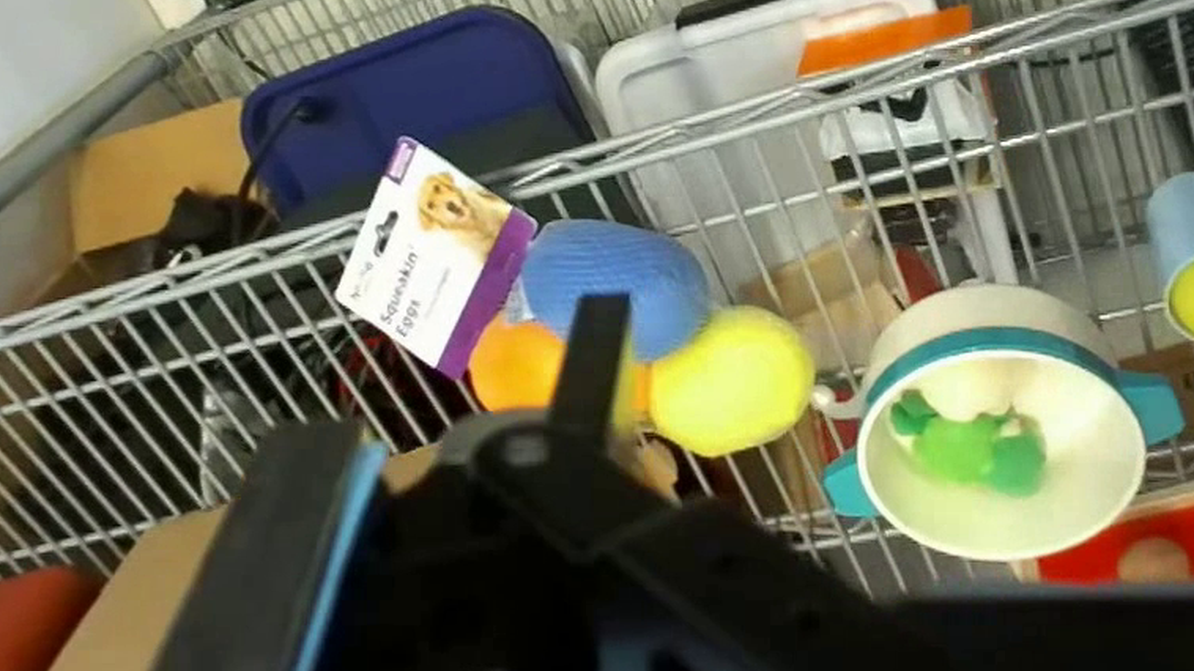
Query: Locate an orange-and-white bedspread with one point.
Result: No orange-and-white bedspread in view.
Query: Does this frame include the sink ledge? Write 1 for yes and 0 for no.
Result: 0
